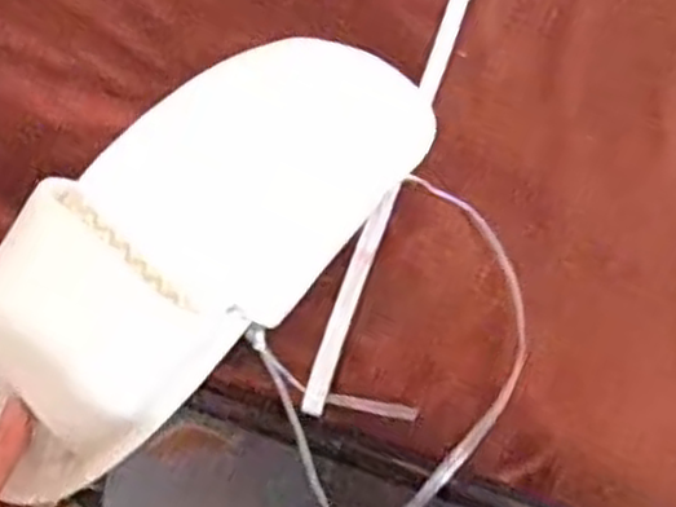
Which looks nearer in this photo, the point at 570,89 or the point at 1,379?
the point at 1,379

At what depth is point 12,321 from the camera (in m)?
0.385

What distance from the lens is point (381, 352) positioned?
420 mm

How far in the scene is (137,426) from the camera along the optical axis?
388 mm

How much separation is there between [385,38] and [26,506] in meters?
0.279

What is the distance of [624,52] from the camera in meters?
0.487

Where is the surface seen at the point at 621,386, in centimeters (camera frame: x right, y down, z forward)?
(11.9, 5.5, 41.7)

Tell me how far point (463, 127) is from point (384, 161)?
63 mm

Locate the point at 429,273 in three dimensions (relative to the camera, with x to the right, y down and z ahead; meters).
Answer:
(0.041, 0.009, 0.434)

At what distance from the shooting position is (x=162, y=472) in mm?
644

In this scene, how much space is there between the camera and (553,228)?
0.450 metres

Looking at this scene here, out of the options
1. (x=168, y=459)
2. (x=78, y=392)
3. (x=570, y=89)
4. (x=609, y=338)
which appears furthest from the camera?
(x=168, y=459)

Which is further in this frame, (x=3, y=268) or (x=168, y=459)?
(x=168, y=459)

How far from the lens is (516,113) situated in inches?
18.58

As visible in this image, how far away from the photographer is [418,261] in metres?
0.436

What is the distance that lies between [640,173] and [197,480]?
354 millimetres

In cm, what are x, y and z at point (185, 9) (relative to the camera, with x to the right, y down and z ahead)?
(-8.1, -12.9, 49.2)

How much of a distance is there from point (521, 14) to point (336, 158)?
14.4cm

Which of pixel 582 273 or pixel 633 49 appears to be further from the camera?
pixel 633 49

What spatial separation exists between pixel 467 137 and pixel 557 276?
0.079 m

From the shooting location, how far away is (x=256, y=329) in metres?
0.411

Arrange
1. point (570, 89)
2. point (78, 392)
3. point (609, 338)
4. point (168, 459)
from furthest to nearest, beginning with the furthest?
point (168, 459)
point (570, 89)
point (609, 338)
point (78, 392)

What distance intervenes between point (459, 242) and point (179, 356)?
0.458 feet
